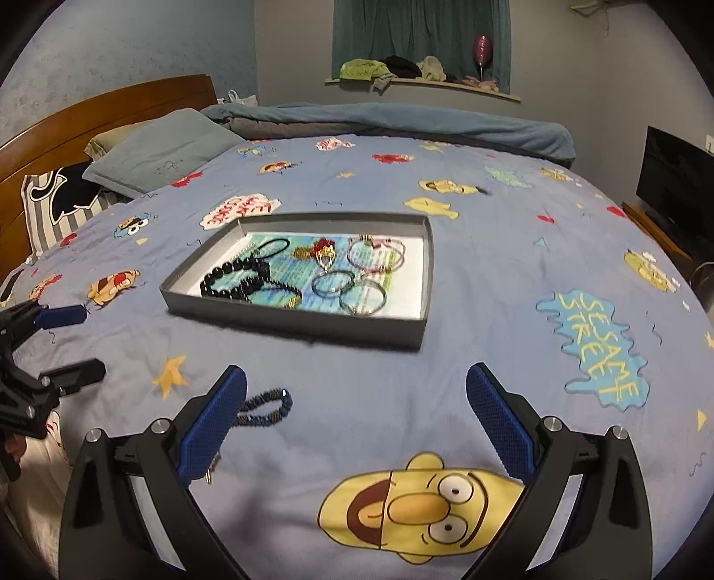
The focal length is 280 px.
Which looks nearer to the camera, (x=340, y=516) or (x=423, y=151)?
(x=340, y=516)

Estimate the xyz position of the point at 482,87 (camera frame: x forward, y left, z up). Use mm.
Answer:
(1647, -1087, 1737)

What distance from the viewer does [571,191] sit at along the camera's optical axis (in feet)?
1.843

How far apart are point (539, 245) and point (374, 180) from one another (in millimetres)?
383

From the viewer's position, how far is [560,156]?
2.681 feet

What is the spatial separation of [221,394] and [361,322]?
0.135 meters

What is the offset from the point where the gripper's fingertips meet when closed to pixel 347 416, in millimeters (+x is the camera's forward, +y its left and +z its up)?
(49, 5, -50)

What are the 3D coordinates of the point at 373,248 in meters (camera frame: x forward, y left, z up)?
(0.346, -0.026, 0.056)

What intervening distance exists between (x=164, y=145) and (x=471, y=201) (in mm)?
1102

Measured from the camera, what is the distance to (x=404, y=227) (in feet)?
1.160

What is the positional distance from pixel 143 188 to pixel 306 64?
1.963 m

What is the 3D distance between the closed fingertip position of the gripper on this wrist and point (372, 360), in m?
0.087

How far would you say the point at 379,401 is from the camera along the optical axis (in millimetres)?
185

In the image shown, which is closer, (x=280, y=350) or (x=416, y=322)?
(x=416, y=322)

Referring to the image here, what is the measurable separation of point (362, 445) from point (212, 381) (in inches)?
5.43

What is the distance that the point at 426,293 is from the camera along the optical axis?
0.229m

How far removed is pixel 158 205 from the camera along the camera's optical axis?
56.3 cm

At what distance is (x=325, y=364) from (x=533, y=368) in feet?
0.588

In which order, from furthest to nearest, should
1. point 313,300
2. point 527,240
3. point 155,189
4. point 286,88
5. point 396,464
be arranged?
point 286,88, point 155,189, point 527,240, point 313,300, point 396,464

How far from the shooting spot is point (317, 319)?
0.221 m

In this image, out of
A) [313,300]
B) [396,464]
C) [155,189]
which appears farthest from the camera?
[155,189]

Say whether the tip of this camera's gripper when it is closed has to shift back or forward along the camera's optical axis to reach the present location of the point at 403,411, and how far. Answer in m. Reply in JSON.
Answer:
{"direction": "forward", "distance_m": 0.047}

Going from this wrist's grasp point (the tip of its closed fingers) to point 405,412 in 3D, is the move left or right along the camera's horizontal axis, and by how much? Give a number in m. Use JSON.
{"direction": "right", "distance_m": 0.035}

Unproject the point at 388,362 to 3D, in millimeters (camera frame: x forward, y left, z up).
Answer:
(211, -27, -55)

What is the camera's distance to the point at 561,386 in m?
0.174

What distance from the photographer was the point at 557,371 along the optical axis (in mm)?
186

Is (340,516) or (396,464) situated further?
(396,464)
